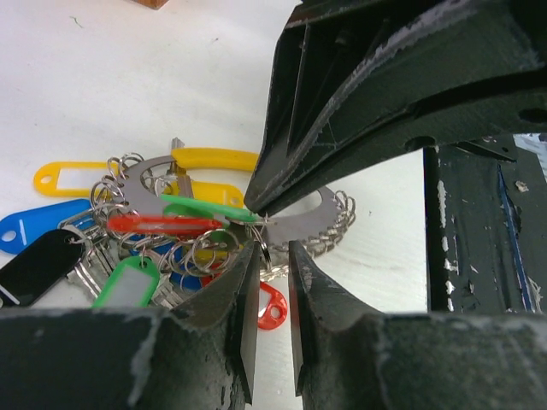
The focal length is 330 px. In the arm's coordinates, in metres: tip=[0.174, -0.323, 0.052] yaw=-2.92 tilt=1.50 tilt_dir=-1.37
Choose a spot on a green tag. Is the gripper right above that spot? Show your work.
Green tag: pixel (219, 209)
Going straight down, the gripper lands at: (256, 284)
Offset right in the picture ≈ -0.025 m
Offset up in the picture ≈ 0.024 m
Picture right, in the arm's axes = (cos(yaw), sin(yaw)) = (cos(-2.92), sin(-2.92)) = (-0.976, -0.220)
Picture up, in the arm's axes = (-sin(yaw), cos(yaw)) = (0.220, -0.976)
Move = offset right · picture right + offset up · picture up = -0.025 · (-0.976, -0.220) + 0.024 · (0.220, -0.976) = (0.030, -0.018) m
Goal = tip + move = (0.174, -0.323) + (0.030, -0.018) = (0.204, -0.341) m
Distance to move = √(0.030² + (-0.018)²) = 0.035 m
Lined up (within 0.02 m)? 0.035 ≥ 0.02, so no
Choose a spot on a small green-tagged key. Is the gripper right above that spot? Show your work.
Small green-tagged key: pixel (130, 288)
Going straight down, the gripper lands at: (256, 284)
Offset right in the picture ≈ -0.061 m
Offset up in the picture ≈ -0.012 m
Picture right, in the arm's axes = (cos(yaw), sin(yaw)) = (cos(-2.92), sin(-2.92)) = (-0.976, -0.220)
Picture up, in the arm's axes = (-sin(yaw), cos(yaw)) = (0.220, -0.976)
Move = offset right · picture right + offset up · picture up = -0.061 · (-0.976, -0.220) + (-0.012) · (0.220, -0.976) = (0.057, 0.025) m
Goal = tip + move = (0.174, -0.323) + (0.057, 0.025) = (0.231, -0.298) m
Distance to move = √(0.057² + 0.025²) = 0.062 m
Lined up (within 0.02 m)? 0.062 ≥ 0.02, so no
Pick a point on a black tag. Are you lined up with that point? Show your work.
Black tag: pixel (27, 277)
Going straight down, the gripper lands at: (256, 284)
Offset right in the picture ≈ -0.107 m
Offset up in the picture ≈ -0.010 m, after correcting for the viewing angle (in raw pixels, the point is above the landing spot)
Picture right, in the arm's axes = (cos(yaw), sin(yaw)) = (cos(-2.92), sin(-2.92)) = (-0.976, -0.220)
Picture up, in the arm's axes = (-sin(yaw), cos(yaw)) = (0.220, -0.976)
Move = offset right · picture right + offset up · picture up = -0.107 · (-0.976, -0.220) + (-0.010) · (0.220, -0.976) = (0.102, 0.033) m
Goal = tip + move = (0.174, -0.323) + (0.102, 0.033) = (0.276, -0.290) m
Distance to move = √(0.102² + 0.033²) = 0.107 m
Lined up (within 0.02 m)? 0.107 ≥ 0.02, so no
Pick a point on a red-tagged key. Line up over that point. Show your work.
Red-tagged key: pixel (138, 224)
Going straight down, the gripper lands at: (256, 284)
Offset right in the picture ≈ -0.061 m
Offset up in the picture ≈ 0.014 m
Picture right, in the arm's axes = (cos(yaw), sin(yaw)) = (cos(-2.92), sin(-2.92)) = (-0.976, -0.220)
Picture up, in the arm's axes = (-sin(yaw), cos(yaw)) = (0.220, -0.976)
Move = offset right · picture right + offset up · picture up = -0.061 · (-0.976, -0.220) + 0.014 · (0.220, -0.976) = (0.063, 0.000) m
Goal = tip + move = (0.174, -0.323) + (0.063, 0.000) = (0.237, -0.323) m
Distance to move = √(0.063² + 0.000²) = 0.063 m
Already lined up (within 0.02 m)? 0.063 ≥ 0.02, so no
